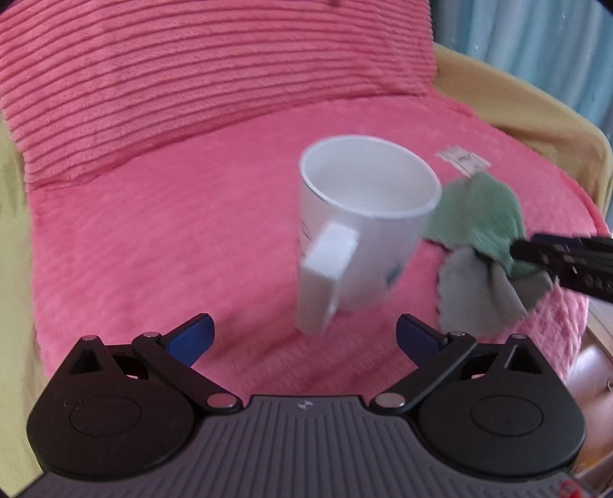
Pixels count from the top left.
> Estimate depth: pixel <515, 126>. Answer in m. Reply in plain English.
From where the picture was taken, pixel <515, 126> is about 0.49 meters away.
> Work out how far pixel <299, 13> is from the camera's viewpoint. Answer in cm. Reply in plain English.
Seen from the camera, pixel <299, 13> lies at a depth of 33 centimeters.
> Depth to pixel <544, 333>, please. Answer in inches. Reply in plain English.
Looking through the camera, pixel <544, 333> is about 8 inches away.
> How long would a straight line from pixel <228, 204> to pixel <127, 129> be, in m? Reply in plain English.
Pixel <127, 129> lies at a distance from pixel <228, 204> of about 0.19 meters.
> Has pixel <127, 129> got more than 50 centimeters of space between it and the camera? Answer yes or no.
No.
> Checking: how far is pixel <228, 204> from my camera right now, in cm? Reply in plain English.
The range from the camera to pixel <228, 204> is 27 centimeters.
